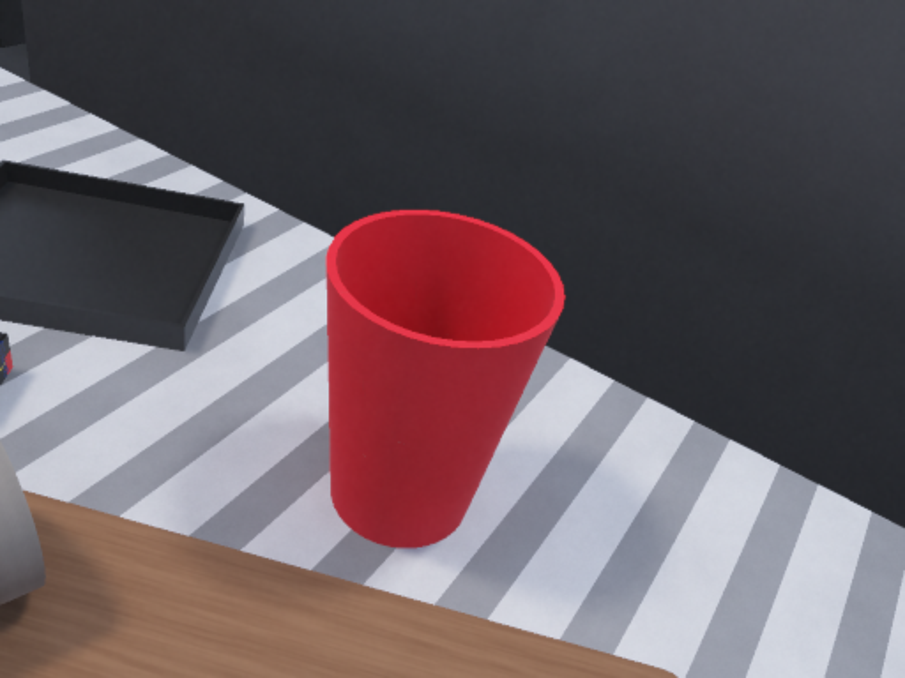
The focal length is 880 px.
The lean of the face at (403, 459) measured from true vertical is 6°.
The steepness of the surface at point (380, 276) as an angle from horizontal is 83°.
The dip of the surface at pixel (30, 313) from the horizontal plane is 90°.
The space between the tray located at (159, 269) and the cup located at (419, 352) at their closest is 3.5 inches.
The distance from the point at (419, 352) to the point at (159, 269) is 8.6 inches.
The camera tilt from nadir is 53°.
